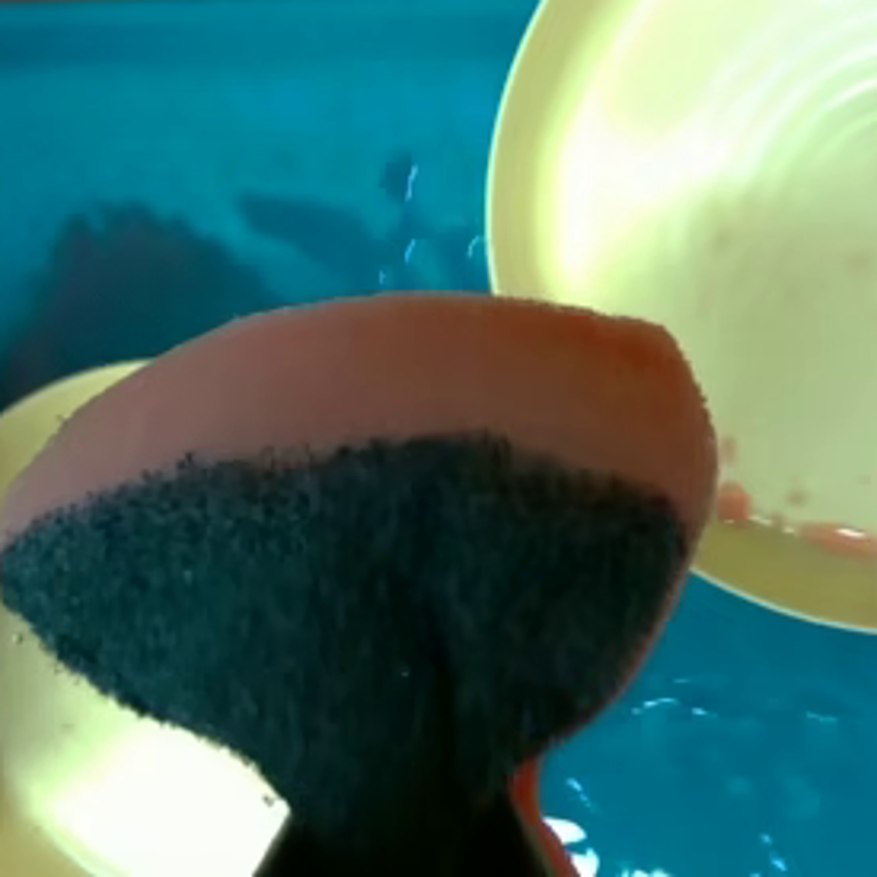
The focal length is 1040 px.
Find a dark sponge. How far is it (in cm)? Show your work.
Pixel: (371, 607)
Endpoints: (186, 461), (578, 724)
Size in pixels = sqrt((578 - 186)**2 + (724 - 461)**2) = 472 px
True size ~ 3.4 cm
Depth = focal length * true size / size in pixels = 1040 * 3.4 / 472 = 7.5 cm
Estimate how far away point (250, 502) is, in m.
0.071
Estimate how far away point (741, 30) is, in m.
0.233
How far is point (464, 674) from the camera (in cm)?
7.2
